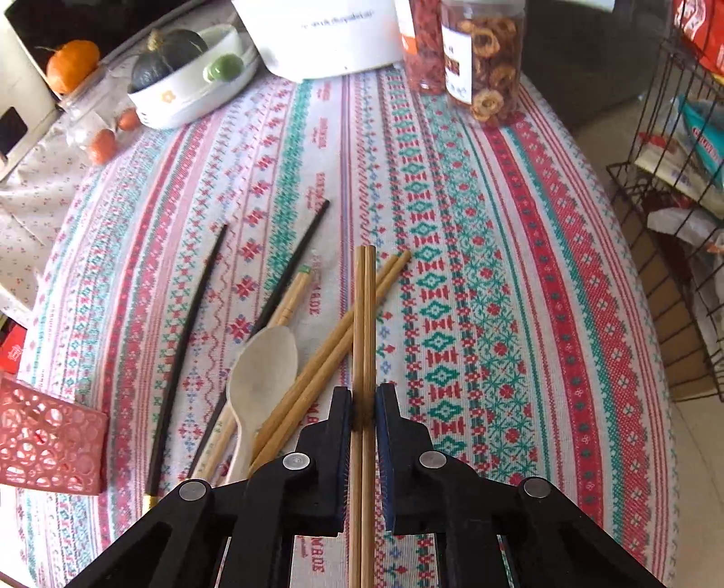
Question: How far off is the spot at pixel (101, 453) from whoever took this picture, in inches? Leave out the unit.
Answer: 6.9

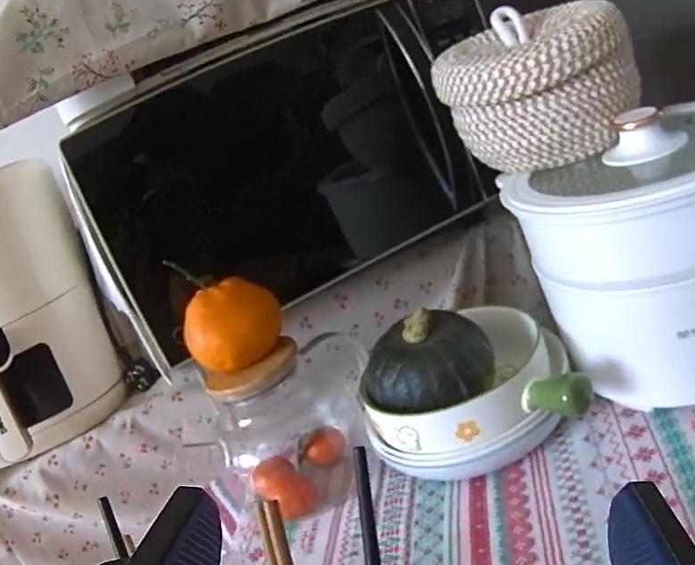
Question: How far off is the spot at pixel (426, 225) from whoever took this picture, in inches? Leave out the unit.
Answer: 28.0

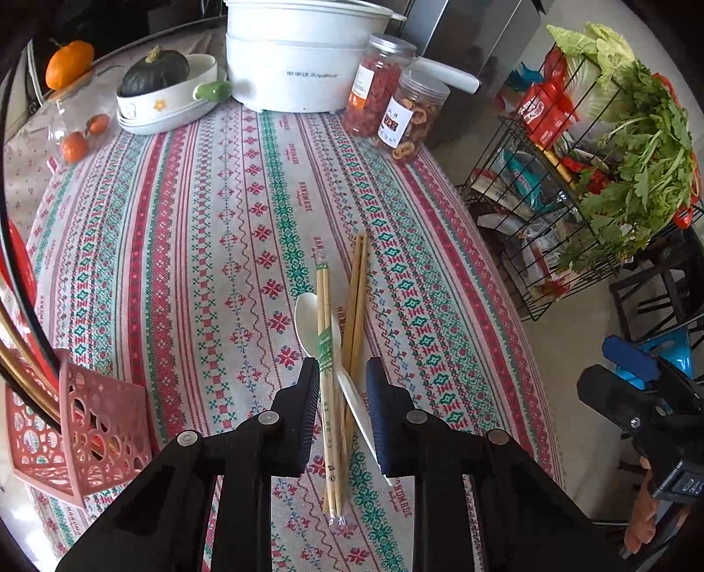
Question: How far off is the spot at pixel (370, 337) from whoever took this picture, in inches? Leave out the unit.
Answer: 8.6

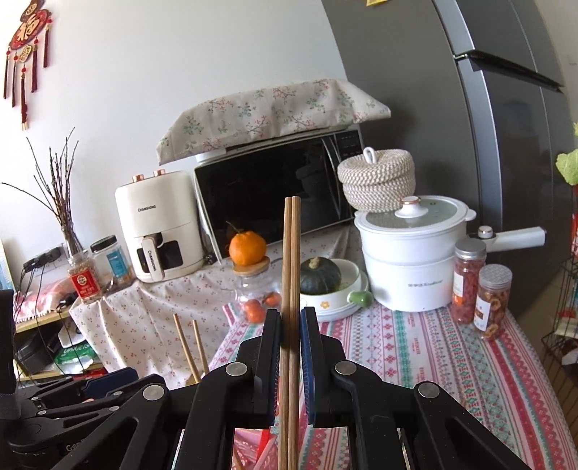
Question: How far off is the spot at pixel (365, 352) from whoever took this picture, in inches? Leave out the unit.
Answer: 16.8

